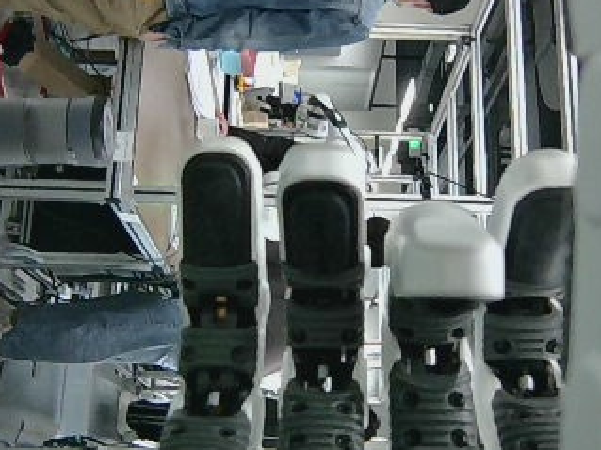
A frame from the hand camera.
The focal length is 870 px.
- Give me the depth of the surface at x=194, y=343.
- 187 millimetres
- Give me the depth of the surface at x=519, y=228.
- 179 millimetres
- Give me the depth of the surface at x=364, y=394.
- 197 millimetres
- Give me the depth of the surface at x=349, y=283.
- 193 millimetres
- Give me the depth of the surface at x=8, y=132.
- 909 millimetres
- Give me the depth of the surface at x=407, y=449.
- 164 millimetres
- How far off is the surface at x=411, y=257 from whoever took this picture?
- 174 millimetres
